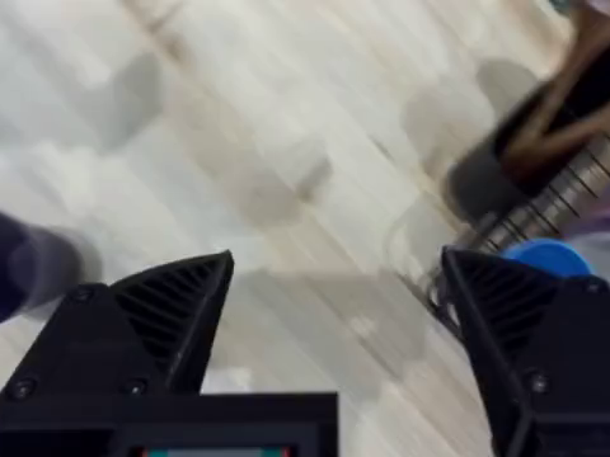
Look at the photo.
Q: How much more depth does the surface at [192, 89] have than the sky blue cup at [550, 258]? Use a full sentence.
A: Measured from the camera, the surface at [192, 89] sits behind the sky blue cup at [550, 258] by 96 mm.
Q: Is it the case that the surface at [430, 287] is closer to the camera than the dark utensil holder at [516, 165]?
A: No
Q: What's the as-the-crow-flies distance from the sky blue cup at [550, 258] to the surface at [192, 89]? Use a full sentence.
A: The vector from the sky blue cup at [550, 258] to the surface at [192, 89] has a length of 326 mm.
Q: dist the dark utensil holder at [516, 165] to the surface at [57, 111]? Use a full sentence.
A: The Euclidean distance from the dark utensil holder at [516, 165] to the surface at [57, 111] measures 382 mm.
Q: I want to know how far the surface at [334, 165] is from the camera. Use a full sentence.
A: From where the picture was taken, the surface at [334, 165] is about 427 mm away.
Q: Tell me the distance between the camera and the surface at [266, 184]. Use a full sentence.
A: The surface at [266, 184] has a depth from the camera of 419 mm.
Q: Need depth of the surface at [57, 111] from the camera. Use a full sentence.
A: Along the camera's viewing axis, the surface at [57, 111] is 406 mm out.
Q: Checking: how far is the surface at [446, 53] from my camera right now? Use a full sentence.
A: The camera sees the surface at [446, 53] at a depth of 447 mm.
